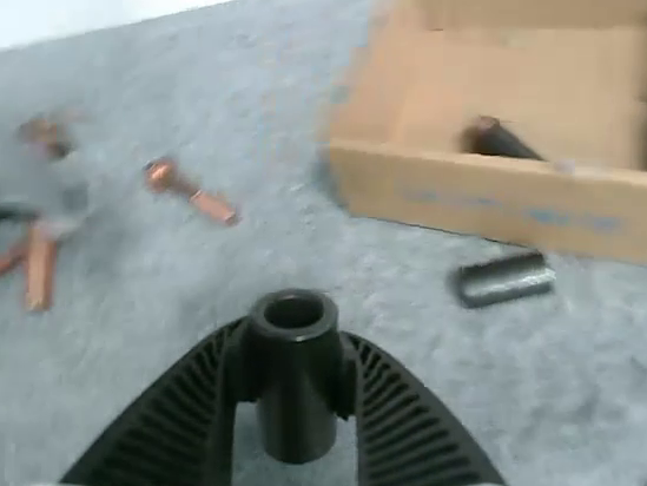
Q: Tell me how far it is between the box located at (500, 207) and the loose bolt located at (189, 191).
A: 19.4 cm.
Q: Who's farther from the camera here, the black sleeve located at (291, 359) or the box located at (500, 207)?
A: The box.
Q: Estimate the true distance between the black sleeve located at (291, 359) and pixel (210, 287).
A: 18.3 cm.
